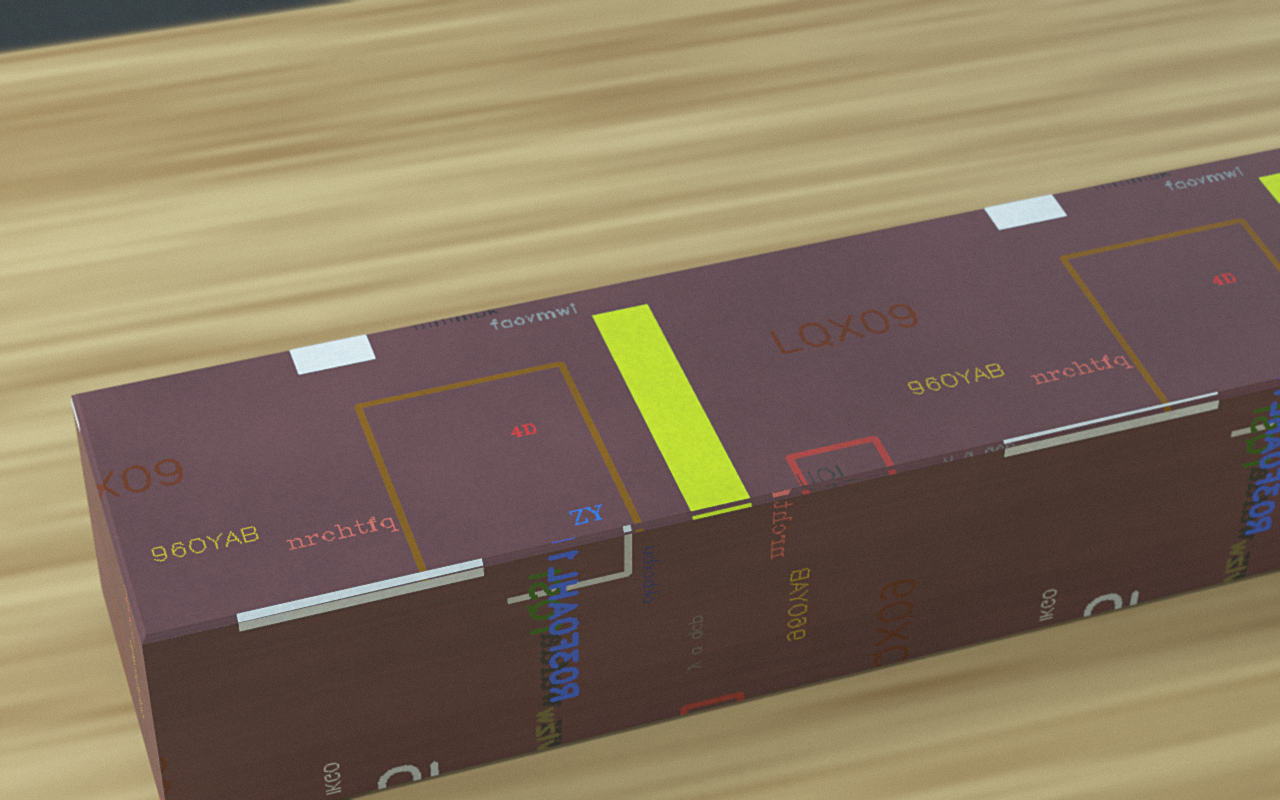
Pixel (x=1026, y=193) lies at roughly 48.1 cm from the camera.
The camera is separated from pixel (x=206, y=643) by 35.3 cm.
The range from the camera to pixel (x=1231, y=474) is 39.6 cm.
Looking through the camera, pixel (x=912, y=237) is about 41.0 cm away.
The depth of pixel (x=637, y=595) is 37.3 cm.
